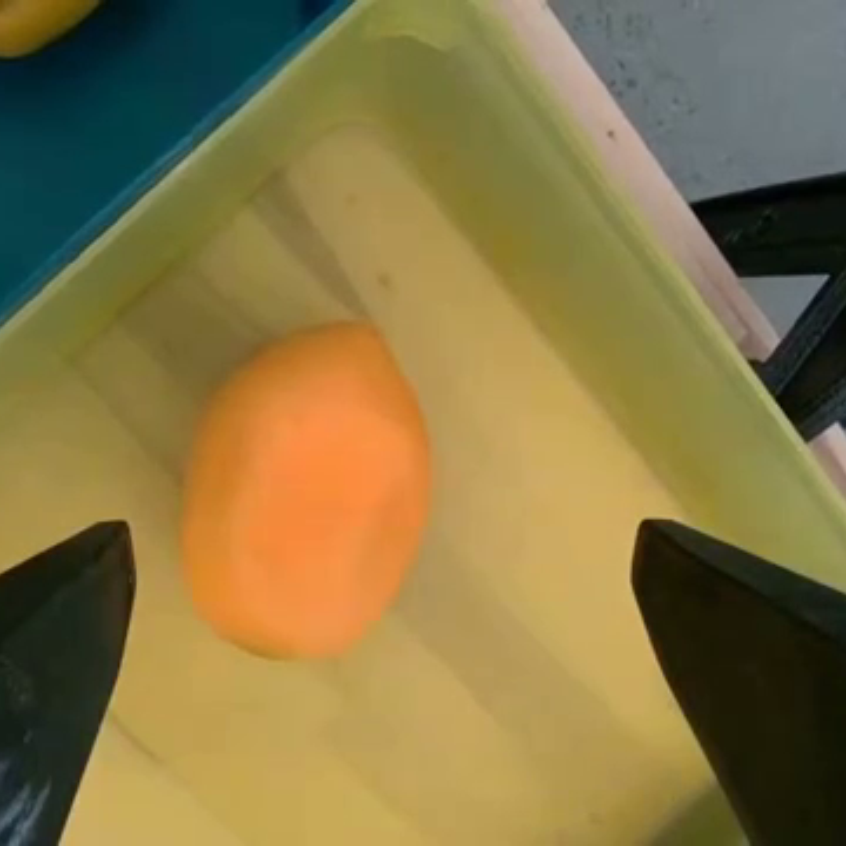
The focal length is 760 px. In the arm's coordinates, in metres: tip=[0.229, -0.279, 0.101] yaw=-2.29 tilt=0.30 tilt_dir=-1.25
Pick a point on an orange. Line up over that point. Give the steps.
Orange: pixel (306, 489)
Where the gripper would land: (338, 503)
Error right in the image ≈ -0.007 m
Error up in the image ≈ 0.003 m
Image right, in the arm's axes = (cos(yaw), sin(yaw)) = (cos(-2.29), sin(-2.29)) = (-0.659, -0.752)
Image up, in the arm's axes = (-sin(yaw), cos(yaw)) = (0.752, -0.659)
Move = error right × image right + error up × image up = -0.007 × (-0.659, -0.752) + 0.003 × (0.752, -0.659) = (0.007, 0.003) m
New position = tip + move = (0.229, -0.279) + (0.007, 0.003) = (0.236, -0.276) m
Distance to move = √(0.007² + 0.003²) = 0.008 m
Lined up before the move (within 0.02 m)? 0.008 < 0.02, so yes
